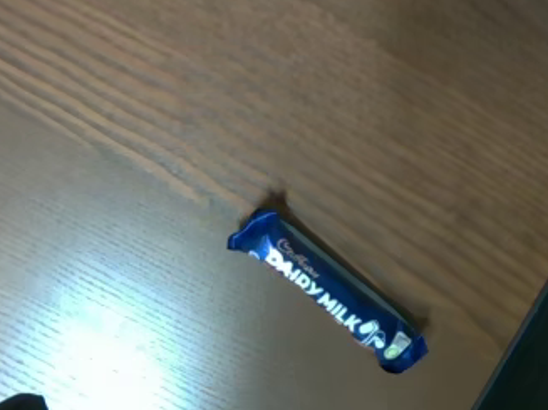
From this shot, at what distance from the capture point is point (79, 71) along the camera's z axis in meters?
0.349

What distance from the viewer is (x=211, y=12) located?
0.348 meters

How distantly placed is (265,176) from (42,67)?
0.505 ft

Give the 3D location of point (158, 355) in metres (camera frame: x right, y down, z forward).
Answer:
(-0.077, 0.101, 0.364)

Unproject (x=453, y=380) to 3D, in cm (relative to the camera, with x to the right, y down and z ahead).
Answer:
(12.5, 12.3, 36.8)

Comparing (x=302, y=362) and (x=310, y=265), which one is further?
(x=302, y=362)

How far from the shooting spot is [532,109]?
35.5 centimetres

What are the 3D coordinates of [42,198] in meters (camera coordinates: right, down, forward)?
(-0.148, -0.004, 0.355)

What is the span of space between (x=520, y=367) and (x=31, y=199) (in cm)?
33.5

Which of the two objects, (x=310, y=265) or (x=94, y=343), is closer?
(x=310, y=265)

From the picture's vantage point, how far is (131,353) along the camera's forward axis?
364 millimetres

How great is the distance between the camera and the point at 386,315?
344mm

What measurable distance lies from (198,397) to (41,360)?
0.107 metres

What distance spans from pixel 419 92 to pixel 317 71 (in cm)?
6.8

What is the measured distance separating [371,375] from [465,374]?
0.217 ft

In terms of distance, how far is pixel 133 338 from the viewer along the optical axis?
0.363 metres

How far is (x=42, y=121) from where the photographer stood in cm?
35.1

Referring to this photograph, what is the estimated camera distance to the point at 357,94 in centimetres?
35.3

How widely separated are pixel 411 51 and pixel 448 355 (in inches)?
8.12

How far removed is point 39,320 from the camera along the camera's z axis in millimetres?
361
